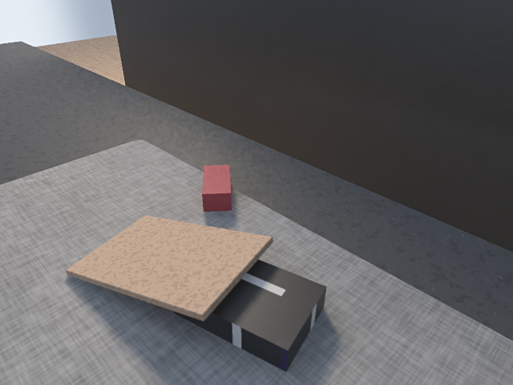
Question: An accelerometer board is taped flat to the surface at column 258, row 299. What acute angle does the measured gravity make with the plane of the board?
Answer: 90 degrees

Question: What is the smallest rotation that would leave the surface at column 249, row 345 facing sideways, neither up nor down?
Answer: 0 degrees

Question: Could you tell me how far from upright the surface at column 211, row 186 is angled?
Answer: 90 degrees

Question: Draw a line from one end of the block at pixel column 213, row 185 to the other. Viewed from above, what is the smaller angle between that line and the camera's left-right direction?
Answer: 85 degrees

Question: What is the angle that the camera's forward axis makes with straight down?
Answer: 58 degrees

